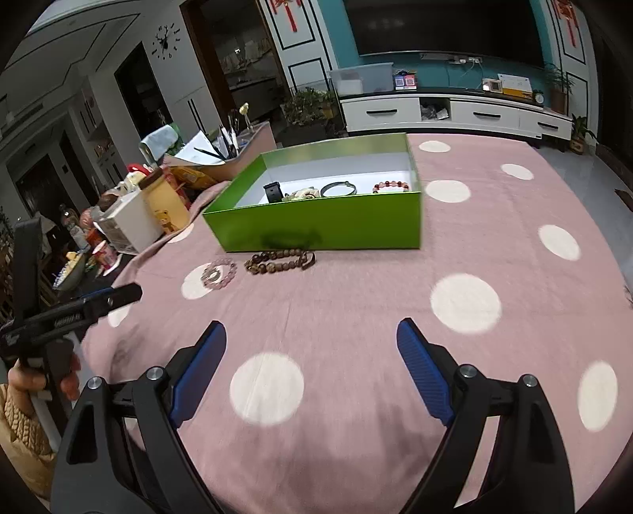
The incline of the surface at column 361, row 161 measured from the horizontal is 89°.
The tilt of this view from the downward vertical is 48°.
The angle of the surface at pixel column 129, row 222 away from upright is 0°.
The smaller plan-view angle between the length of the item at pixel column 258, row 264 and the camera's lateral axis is 6°.
